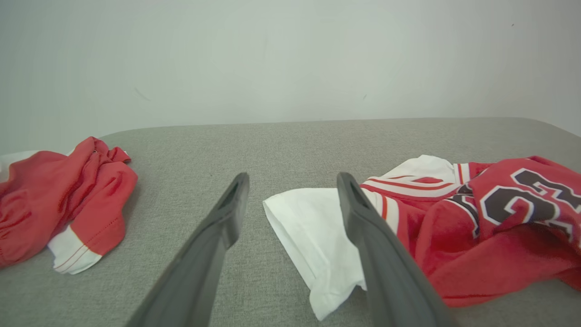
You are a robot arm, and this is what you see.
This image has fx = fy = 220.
### What is the distance between the camera and the point at (416, 100), in centimetres?
Estimated at 61.6 cm.

### Could you estimate how far the point at (222, 237) is from the camera, in centimetres?
7.6 cm from the camera.

### In terms of depth, which comes first from the camera: the point at (303, 271) or the point at (435, 180)?
Looks like the point at (303, 271).

### Report the depth value at the point at (50, 217). I need it in centimetres.
About 19.0 cm from the camera.

